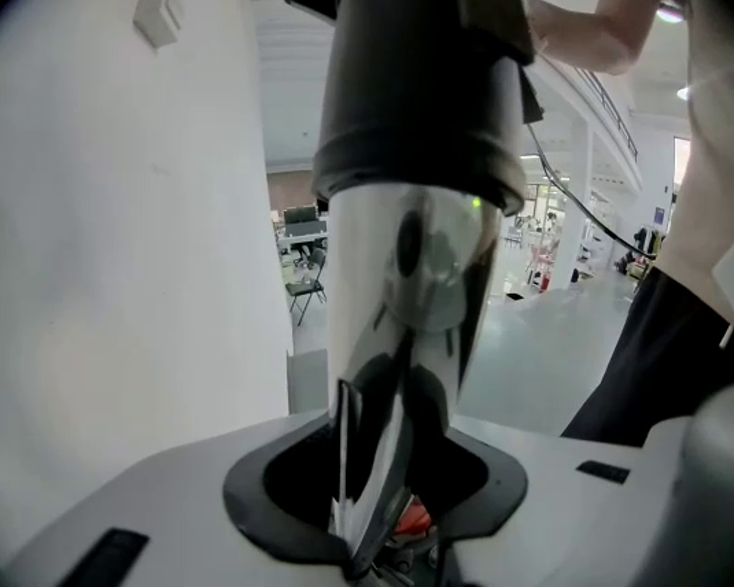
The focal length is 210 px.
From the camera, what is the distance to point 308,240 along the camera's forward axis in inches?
153.77

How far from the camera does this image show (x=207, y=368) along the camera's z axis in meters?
0.336

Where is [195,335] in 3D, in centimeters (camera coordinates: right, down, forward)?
(-32.1, 7.4, 32.0)

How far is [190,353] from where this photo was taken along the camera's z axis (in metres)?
0.286

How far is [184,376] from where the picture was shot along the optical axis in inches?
9.94

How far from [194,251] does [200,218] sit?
10.1 cm

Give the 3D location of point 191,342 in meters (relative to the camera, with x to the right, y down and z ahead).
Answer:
(-0.313, 0.083, 0.300)

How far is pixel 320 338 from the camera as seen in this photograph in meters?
2.225

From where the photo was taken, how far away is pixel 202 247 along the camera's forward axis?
1.330 ft

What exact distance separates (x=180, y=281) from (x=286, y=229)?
12.273 feet

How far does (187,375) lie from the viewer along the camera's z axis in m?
0.260

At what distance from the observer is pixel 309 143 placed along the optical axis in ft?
12.951

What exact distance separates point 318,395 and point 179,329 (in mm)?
1058

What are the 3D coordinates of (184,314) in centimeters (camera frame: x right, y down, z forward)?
(-32.0, 3.3, 29.6)

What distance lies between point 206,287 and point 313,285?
1.948 metres

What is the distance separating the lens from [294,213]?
12.090ft
